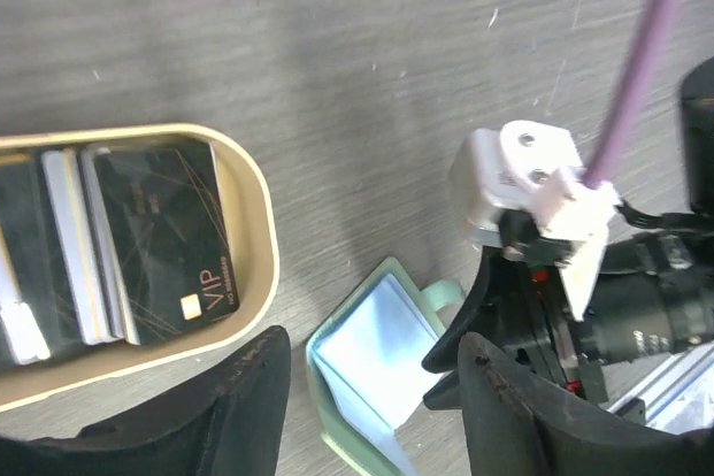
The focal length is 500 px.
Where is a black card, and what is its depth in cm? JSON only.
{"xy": [159, 183], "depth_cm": 21.8}
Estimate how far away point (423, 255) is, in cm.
34.9
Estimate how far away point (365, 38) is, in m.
0.292
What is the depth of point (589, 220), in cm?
15.5
